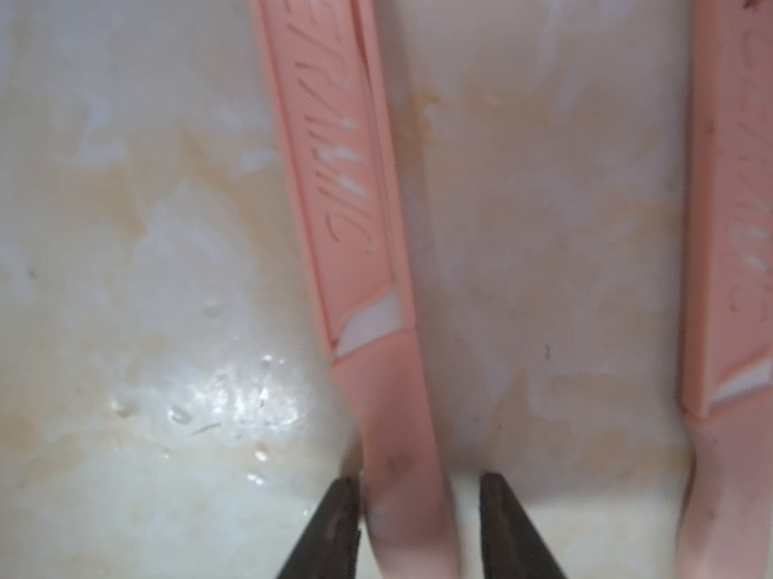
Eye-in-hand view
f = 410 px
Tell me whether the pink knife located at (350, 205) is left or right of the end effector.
Left.

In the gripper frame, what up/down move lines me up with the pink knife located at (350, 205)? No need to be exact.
It's 0.07 meters up in the gripper's frame.

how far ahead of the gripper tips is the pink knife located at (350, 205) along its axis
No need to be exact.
0.01 meters along the approach axis.

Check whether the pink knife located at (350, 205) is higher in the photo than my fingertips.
Yes.

